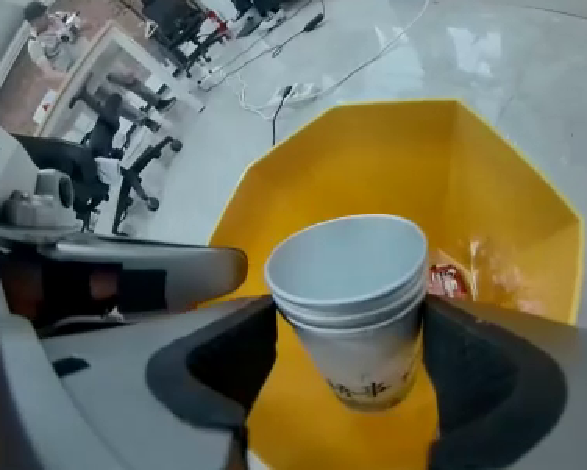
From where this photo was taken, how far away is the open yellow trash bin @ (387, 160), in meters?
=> 0.170 meters
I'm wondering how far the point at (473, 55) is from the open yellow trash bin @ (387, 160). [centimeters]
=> 55.7 centimeters
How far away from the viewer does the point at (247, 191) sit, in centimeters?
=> 19.9 centimeters
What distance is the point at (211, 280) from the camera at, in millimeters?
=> 136 millimeters
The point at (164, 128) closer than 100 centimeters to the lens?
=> no
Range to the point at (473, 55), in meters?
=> 0.359 meters
